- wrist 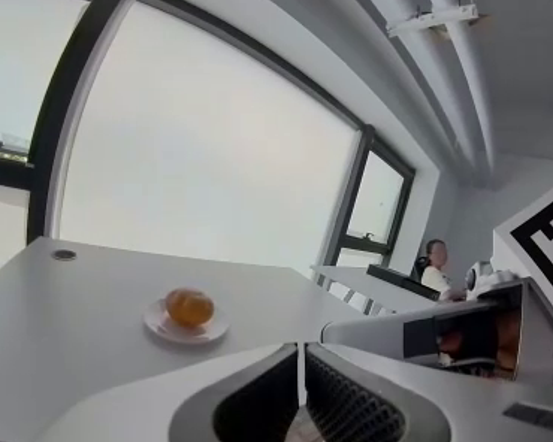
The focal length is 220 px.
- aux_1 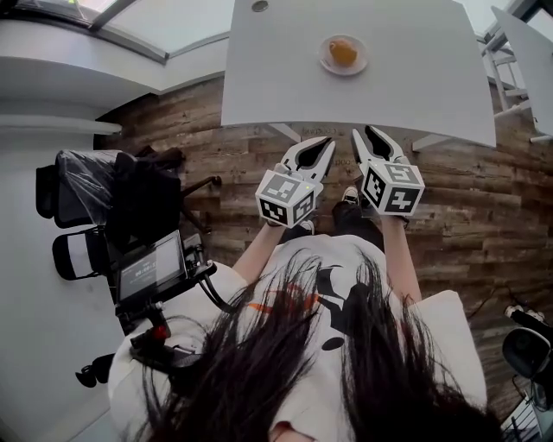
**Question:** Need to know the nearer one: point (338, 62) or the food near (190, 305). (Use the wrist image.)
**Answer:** food near (190, 305)

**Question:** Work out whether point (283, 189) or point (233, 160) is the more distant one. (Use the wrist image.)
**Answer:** point (283, 189)

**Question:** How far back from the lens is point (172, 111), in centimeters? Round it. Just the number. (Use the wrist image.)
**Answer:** 90

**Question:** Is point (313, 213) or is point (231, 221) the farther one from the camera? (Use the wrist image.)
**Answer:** point (313, 213)

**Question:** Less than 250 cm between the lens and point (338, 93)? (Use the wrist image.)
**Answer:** yes

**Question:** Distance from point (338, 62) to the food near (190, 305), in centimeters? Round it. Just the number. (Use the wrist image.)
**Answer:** 114

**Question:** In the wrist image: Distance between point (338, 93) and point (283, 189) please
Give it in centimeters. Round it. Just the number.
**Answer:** 66

